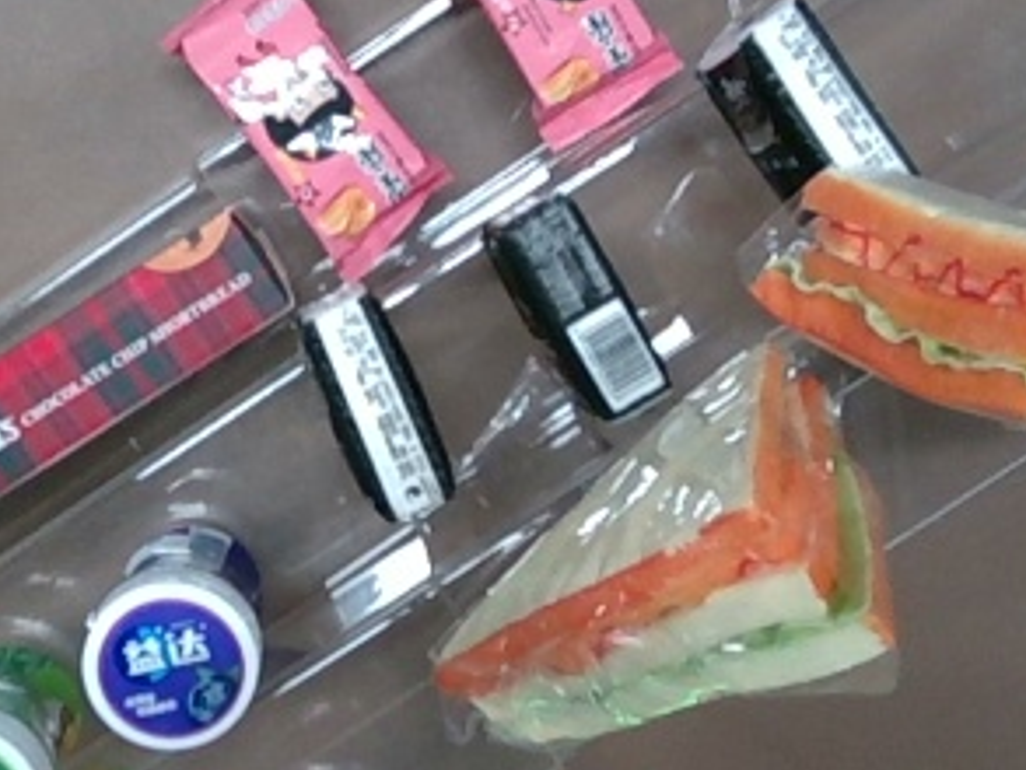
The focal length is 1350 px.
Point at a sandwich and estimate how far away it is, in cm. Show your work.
Pixel: (989, 309)
Edges: (967, 411), (1023, 216)
Size in pixels = √((1023 − 967)² + (411 − 216)²) = 203 px
True size ≈ 5.4 cm
Distance from the camera = focal length × true size ÷ size in pixels = 1350 × 5.4 ÷ 203 = 35.9 cm
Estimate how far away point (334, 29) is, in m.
0.561
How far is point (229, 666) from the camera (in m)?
0.425
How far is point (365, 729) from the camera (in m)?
0.579
